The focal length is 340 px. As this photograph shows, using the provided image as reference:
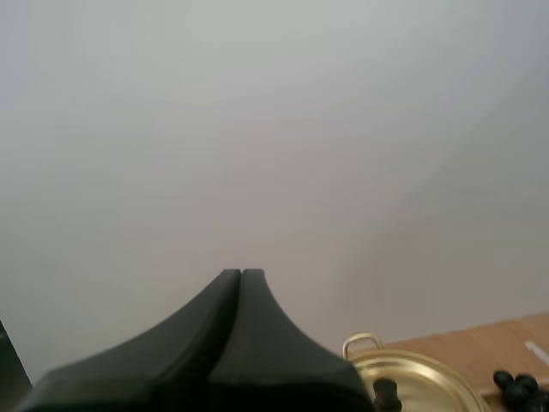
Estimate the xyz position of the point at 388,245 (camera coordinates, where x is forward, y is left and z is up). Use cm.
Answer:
(51.7, -16.7, -6.3)

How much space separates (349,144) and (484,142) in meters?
0.197

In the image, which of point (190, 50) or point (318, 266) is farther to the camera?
point (318, 266)

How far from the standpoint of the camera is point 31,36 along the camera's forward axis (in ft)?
1.387

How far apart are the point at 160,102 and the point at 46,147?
0.176m

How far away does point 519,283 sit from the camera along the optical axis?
1.736 feet

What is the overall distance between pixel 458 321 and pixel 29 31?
74.7cm

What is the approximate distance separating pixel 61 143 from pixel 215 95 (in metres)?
0.229

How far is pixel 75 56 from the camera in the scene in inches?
17.02

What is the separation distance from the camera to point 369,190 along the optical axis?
0.498 m

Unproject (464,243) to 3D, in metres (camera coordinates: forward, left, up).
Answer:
(0.517, -0.287, -0.060)

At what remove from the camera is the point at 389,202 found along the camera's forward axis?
0.502 meters

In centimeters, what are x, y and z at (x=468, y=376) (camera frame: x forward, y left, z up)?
(44.7, -25.5, -23.2)

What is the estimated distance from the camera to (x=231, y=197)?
49.9 cm

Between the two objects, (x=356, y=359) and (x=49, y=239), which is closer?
(x=356, y=359)

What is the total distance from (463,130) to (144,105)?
45.2 centimetres

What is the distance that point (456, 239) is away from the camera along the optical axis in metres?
0.515

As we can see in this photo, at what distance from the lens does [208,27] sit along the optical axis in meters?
0.430

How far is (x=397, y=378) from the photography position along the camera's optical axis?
0.383 metres

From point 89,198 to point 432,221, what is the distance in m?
0.517

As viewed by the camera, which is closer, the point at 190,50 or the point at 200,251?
the point at 190,50
